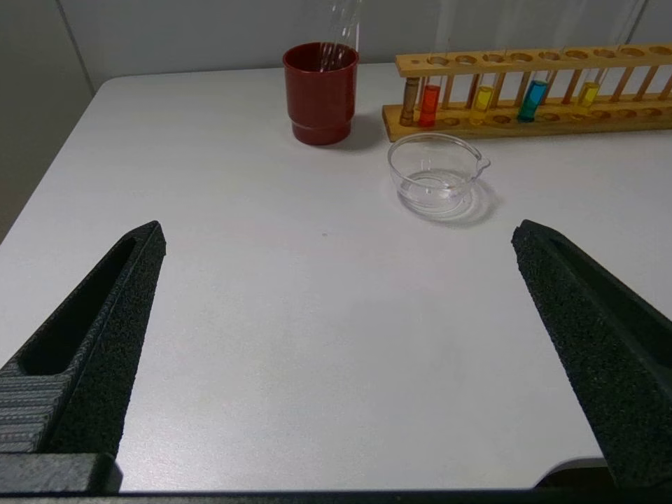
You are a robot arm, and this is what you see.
Input: Can you tell whether the red cup is broader than 170 millimetres?
Options: No | Yes
Output: No
Input: What is the maximum extent of the red cup?
Options: 112 millimetres | 79 millimetres | 159 millimetres
Output: 112 millimetres
